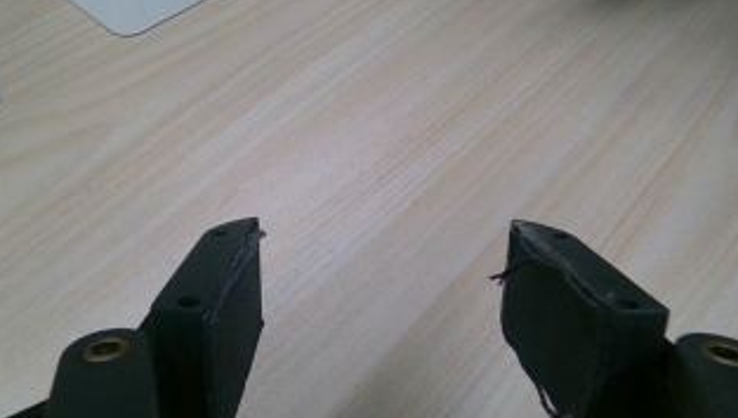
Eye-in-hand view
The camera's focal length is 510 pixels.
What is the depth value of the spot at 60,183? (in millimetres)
169
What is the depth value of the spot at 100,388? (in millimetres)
59
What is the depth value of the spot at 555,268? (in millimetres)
87
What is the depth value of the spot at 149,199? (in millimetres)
168
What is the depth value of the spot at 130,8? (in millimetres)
229
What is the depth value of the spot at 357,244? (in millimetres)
162
